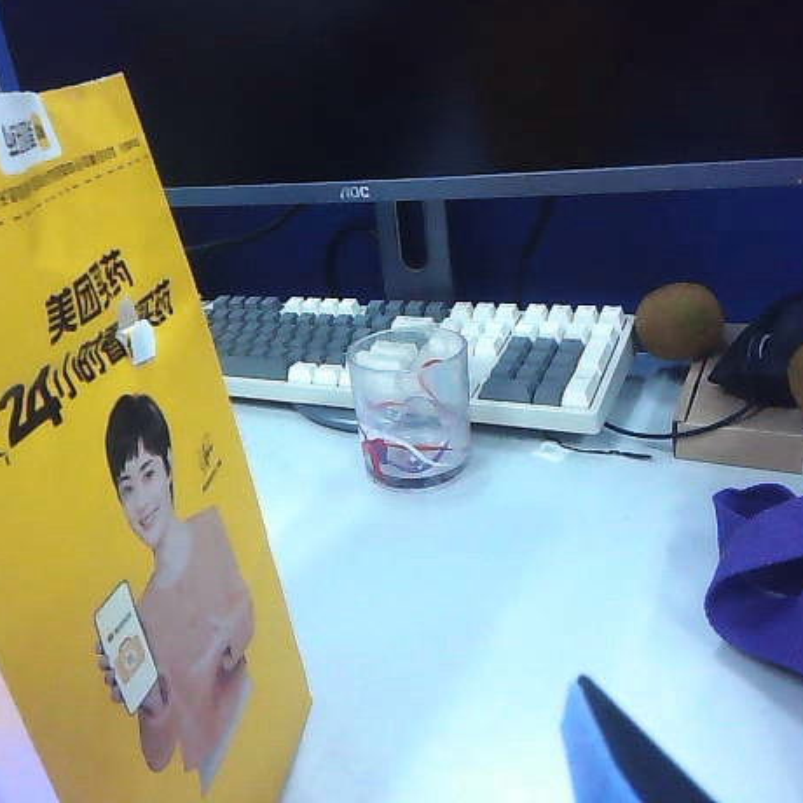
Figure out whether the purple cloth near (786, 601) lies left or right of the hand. Right.
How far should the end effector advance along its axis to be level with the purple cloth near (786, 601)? About 192mm.
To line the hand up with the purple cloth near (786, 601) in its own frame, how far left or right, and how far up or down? Right: 204mm, down: 185mm.
